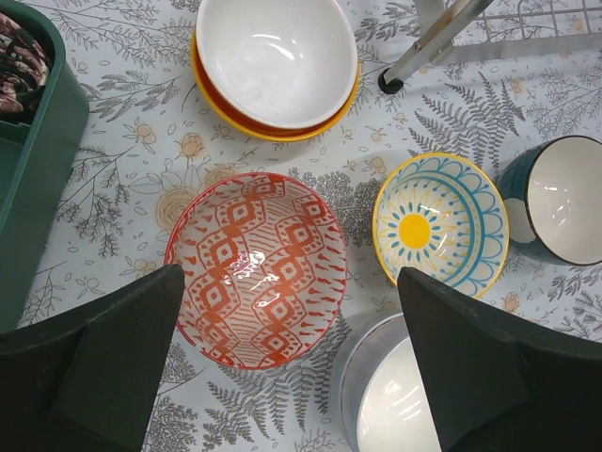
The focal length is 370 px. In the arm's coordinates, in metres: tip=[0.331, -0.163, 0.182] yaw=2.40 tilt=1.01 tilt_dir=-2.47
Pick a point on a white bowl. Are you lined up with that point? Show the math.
White bowl: pixel (278, 58)
Going straight down, the gripper lands at: (250, 272)
Error right in the picture ~ 0.021 m
Error up in the picture ~ 0.172 m
Picture right, in the arm's axes = (cos(yaw), sin(yaw)) = (cos(2.40), sin(2.40)) = (-0.737, 0.675)
Picture up, in the arm's axes = (-sin(yaw), cos(yaw)) = (-0.675, -0.737)
Move = error right * picture right + error up * picture up = 0.021 * (-0.737, 0.675) + 0.172 * (-0.675, -0.737) = (-0.132, -0.113) m
New position = tip + move = (0.331, -0.163) + (-0.132, -0.113) = (0.199, -0.276) m
Length of the move = sqrt((-0.132)**2 + (-0.113)**2) = 0.174 m
Lined up (within 0.02 m)? 0.174 >= 0.02, so no
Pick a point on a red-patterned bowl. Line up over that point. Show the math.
Red-patterned bowl: pixel (258, 244)
Going straight down, the gripper lands at: (250, 272)
Error right in the picture ~ 0.005 m
Error up in the picture ~ 0.021 m
Picture right, in the arm's axes = (cos(yaw), sin(yaw)) = (cos(2.40), sin(2.40)) = (-0.737, 0.675)
Picture up, in the arm's axes = (-sin(yaw), cos(yaw)) = (-0.675, -0.737)
Move = error right * picture right + error up * picture up = 0.005 * (-0.737, 0.675) + 0.021 * (-0.675, -0.737) = (-0.018, -0.012) m
New position = tip + move = (0.331, -0.163) + (-0.018, -0.012) = (0.313, -0.175) m
Length of the move = sqrt((-0.018)**2 + (-0.012)**2) = 0.022 m
Lined up before the move (within 0.02 m)? 0.022 >= 0.02, so no
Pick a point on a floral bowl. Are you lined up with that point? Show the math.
Floral bowl: pixel (439, 220)
Going straight down, the gripper lands at: (250, 272)
Error right in the picture ~ 0.174 m
Error up in the picture ~ 0.048 m
Picture right, in the arm's axes = (cos(yaw), sin(yaw)) = (cos(2.40), sin(2.40)) = (-0.737, 0.675)
Picture up, in the arm's axes = (-sin(yaw), cos(yaw)) = (-0.675, -0.737)
Move = error right * picture right + error up * picture up = 0.174 * (-0.737, 0.675) + 0.048 * (-0.675, -0.737) = (-0.161, 0.082) m
New position = tip + move = (0.331, -0.163) + (-0.161, 0.082) = (0.170, -0.081) m
Length of the move = sqrt((-0.161)**2 + 0.082**2) = 0.181 m
Lined up (within 0.02 m)? 0.181 >= 0.02, so no
